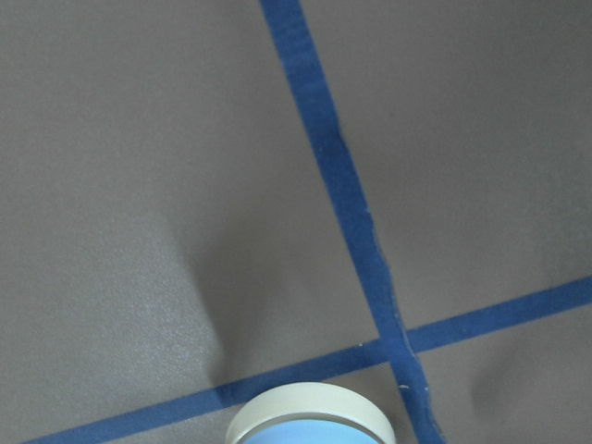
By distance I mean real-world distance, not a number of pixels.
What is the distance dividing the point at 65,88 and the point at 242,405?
0.436 ft

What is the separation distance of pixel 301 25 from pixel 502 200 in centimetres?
8.7

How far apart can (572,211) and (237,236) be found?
0.379ft

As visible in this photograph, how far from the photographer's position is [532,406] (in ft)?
0.557

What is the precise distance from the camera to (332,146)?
14.1cm

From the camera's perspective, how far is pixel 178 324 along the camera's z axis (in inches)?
6.48

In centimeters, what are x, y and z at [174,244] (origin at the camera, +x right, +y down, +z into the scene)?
(-4.3, 0.7, 15.3)

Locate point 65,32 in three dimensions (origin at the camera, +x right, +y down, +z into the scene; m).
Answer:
(-0.070, -0.058, 0.129)

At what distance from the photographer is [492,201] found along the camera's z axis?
0.479ft

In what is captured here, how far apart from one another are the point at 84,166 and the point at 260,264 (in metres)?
0.067

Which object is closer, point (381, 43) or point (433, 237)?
point (381, 43)

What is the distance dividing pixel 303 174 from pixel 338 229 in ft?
0.077

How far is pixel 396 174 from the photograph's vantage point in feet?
0.468

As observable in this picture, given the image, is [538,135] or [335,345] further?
[335,345]

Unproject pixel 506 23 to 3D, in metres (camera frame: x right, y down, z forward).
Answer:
(0.062, -0.060, 0.127)

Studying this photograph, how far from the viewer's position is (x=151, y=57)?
13.1 centimetres

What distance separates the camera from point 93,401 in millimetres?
176

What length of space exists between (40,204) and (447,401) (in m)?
0.168

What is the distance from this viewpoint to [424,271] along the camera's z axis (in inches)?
6.11

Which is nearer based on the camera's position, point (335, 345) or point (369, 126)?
point (369, 126)

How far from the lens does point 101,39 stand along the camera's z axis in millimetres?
130
